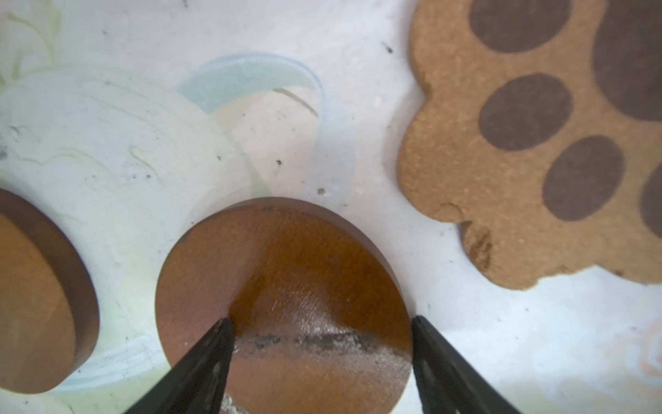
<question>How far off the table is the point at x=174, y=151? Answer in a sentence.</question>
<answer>It's 0 mm up.</answer>
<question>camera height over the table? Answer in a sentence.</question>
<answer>The camera is at 87 mm.</answer>
